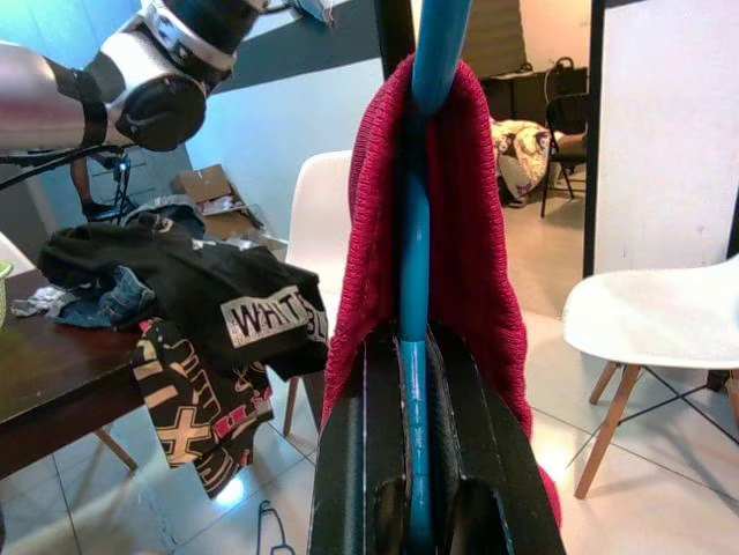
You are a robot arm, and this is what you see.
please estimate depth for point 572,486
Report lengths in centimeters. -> Approximately 105.9 cm.
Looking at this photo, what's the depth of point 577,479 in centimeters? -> Around 107.0 cm.
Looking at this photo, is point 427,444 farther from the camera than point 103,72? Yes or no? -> no
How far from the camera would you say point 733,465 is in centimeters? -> The camera is 102.4 cm from point 733,465.
